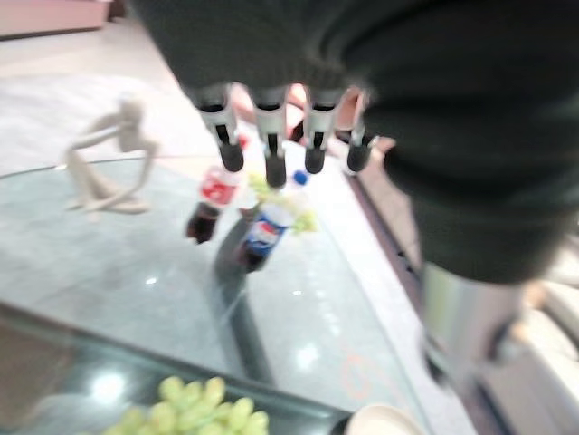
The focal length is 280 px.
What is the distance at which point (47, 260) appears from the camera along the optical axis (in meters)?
0.38

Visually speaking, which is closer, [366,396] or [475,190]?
[475,190]

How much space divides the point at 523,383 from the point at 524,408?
9.1 centimetres

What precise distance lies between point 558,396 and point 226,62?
151.8 centimetres

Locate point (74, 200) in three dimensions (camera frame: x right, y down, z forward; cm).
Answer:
(-35.8, -5.3, 45.2)

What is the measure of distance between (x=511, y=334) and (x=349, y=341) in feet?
1.70

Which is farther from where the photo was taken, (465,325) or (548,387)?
(548,387)

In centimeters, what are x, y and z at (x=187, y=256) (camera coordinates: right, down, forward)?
(-19.6, 4.1, 50.4)

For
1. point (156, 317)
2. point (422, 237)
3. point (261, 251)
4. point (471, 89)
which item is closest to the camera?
point (471, 89)

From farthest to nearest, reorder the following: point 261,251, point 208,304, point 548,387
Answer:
point 548,387, point 261,251, point 208,304

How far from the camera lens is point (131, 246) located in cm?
45.5

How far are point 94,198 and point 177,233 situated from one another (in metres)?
0.14

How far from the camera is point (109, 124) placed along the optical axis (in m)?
0.42

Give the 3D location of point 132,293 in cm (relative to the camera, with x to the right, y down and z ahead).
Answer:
(-23.8, 8.7, 40.7)

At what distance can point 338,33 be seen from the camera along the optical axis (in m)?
0.05

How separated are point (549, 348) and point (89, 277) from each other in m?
1.60

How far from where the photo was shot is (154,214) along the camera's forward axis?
0.52 metres

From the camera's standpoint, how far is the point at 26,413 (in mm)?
267

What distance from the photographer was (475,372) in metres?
0.11

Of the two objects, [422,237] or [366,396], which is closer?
[422,237]

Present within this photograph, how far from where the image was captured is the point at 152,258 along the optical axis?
1.513 feet

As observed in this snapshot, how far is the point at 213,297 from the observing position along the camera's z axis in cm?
47.4

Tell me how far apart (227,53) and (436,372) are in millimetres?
139
